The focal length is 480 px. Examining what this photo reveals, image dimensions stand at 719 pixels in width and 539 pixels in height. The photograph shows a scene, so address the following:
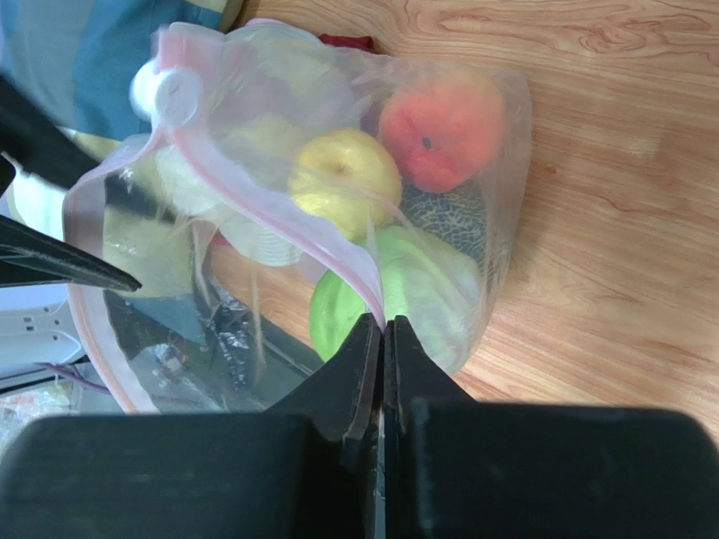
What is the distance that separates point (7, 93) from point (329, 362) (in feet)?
0.559

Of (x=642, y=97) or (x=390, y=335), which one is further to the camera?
(x=642, y=97)

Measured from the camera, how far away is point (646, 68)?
331 millimetres

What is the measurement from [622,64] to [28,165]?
37.1cm

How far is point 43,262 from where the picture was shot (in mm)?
191

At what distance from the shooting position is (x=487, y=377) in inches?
16.92

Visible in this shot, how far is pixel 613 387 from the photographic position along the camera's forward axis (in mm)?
365

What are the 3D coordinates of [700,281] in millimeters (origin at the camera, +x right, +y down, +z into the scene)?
(238, 8, 323)

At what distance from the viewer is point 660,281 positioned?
33.8 centimetres

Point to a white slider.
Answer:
(164,92)

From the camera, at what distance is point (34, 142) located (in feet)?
0.624

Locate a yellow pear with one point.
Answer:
(341, 180)

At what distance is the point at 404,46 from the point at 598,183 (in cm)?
22.1

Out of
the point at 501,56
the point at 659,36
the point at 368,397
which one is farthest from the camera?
the point at 501,56

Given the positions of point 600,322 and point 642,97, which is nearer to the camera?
point 642,97

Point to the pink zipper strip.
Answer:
[279,214]

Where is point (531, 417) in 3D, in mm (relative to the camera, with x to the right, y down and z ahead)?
(12, 10, 33)

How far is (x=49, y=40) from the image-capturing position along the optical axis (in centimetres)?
54.8

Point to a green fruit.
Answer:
[410, 297]

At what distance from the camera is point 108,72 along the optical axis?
1.720 feet

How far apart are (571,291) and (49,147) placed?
0.351 m
